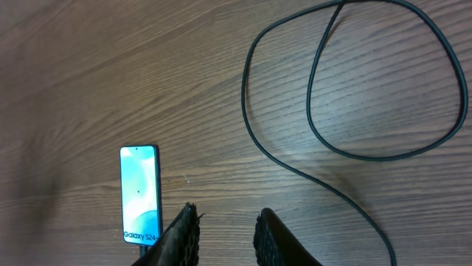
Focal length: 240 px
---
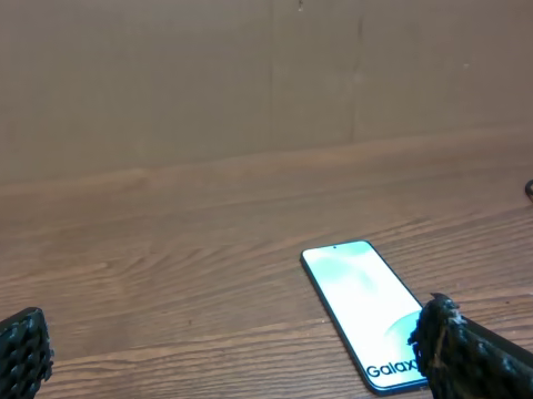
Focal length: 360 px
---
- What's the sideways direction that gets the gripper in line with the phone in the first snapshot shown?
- left
